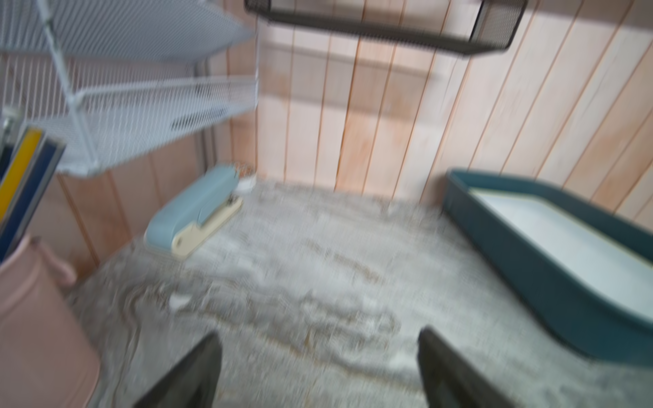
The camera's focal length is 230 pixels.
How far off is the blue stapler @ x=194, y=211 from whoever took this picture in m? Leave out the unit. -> 0.285
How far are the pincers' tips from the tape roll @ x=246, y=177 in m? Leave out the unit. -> 0.386
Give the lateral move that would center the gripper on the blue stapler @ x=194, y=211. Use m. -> left 0.157
